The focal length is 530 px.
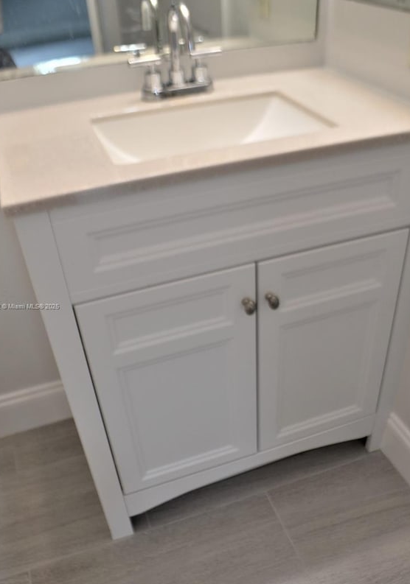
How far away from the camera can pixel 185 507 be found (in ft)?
4.53

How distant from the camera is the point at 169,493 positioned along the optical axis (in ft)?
4.21

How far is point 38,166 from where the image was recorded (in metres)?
0.93

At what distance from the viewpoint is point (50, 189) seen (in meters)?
0.84

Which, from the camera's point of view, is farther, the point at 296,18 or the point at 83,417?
the point at 296,18

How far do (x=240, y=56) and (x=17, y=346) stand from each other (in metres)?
0.98

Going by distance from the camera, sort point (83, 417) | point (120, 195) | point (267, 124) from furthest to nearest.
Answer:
point (267, 124)
point (83, 417)
point (120, 195)

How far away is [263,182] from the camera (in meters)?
0.94

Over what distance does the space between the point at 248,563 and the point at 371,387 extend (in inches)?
20.6

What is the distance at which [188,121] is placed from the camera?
1233 millimetres

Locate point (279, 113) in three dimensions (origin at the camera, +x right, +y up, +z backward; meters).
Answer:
(0.17, 0.41, -1.23)

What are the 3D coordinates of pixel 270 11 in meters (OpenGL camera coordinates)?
(0.16, 0.69, -1.33)

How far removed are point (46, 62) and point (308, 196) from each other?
683 mm

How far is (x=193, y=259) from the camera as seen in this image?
3.17 feet

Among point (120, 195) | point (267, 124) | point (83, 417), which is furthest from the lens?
point (267, 124)

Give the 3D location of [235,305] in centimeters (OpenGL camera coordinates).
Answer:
(6, -3, -105)

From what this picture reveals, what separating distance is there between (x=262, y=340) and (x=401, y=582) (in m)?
0.64

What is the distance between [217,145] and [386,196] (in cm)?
42

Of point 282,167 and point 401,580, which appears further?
point 401,580

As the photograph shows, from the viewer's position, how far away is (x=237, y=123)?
4.16ft

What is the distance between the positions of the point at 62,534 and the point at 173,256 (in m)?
0.84

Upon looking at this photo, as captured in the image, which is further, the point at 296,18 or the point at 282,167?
the point at 296,18

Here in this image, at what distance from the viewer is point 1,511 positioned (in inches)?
55.3
